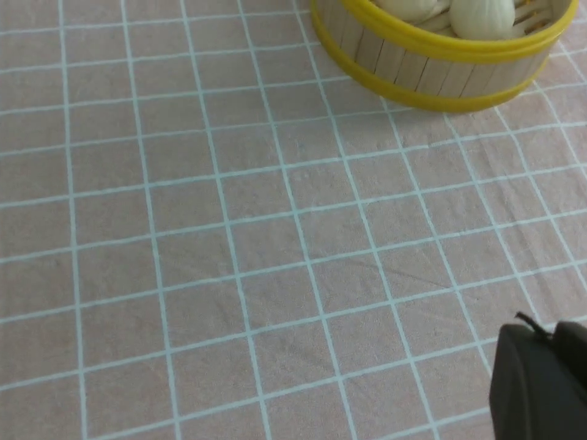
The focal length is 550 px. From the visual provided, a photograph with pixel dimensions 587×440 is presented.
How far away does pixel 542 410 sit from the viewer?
84mm

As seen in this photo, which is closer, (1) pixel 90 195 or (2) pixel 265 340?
(2) pixel 265 340

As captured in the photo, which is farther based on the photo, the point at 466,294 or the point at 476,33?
the point at 476,33

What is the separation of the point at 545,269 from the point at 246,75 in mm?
274

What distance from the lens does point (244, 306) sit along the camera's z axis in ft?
1.155

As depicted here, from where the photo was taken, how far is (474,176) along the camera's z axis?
0.425m

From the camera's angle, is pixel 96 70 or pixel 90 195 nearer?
pixel 90 195

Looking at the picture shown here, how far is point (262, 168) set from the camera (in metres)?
0.407

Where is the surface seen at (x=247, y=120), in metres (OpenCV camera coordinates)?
(-0.035, -0.076, 0.426)

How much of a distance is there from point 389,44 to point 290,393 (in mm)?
262

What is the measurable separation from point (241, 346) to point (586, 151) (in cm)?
33.1

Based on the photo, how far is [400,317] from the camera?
0.360 metres

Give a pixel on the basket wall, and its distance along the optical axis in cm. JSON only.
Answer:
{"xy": [440, 67], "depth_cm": 41.6}

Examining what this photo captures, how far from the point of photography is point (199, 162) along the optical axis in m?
0.403

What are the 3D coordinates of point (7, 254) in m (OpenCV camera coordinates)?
(-0.175, 0.021, 0.353)

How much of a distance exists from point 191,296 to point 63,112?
0.562ft

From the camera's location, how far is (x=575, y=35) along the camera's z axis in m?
0.526
